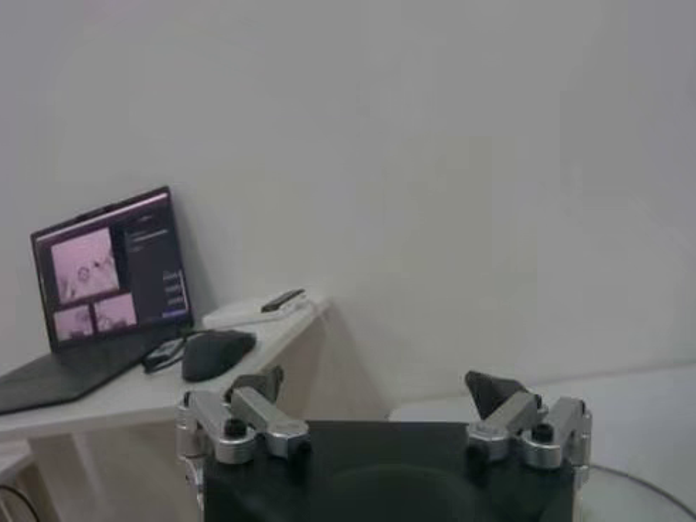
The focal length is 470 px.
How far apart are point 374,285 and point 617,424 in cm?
38.1

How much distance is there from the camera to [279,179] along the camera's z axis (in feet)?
2.543

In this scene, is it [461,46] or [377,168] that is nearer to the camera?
[461,46]

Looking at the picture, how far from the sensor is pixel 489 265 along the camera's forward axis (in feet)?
2.252

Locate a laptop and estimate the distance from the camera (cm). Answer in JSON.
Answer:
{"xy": [101, 284], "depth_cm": 90.3}

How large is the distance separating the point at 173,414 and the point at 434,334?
411 millimetres

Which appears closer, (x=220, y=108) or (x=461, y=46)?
(x=461, y=46)

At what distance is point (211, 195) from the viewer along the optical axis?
825mm

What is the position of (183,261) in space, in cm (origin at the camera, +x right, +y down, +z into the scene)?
(-30.4, 0.1, 87.0)

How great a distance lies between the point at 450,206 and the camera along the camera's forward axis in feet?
2.265

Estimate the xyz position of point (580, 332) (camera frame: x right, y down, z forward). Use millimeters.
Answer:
(335, 103, 660)

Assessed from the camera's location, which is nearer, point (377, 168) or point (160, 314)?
point (377, 168)

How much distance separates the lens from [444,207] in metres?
0.693

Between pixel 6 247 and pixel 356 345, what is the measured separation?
31.93 inches

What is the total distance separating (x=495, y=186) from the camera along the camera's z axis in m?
0.663

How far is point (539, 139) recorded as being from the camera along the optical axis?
2.075ft

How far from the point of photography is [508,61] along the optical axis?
0.627m

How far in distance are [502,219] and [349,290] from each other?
0.873ft
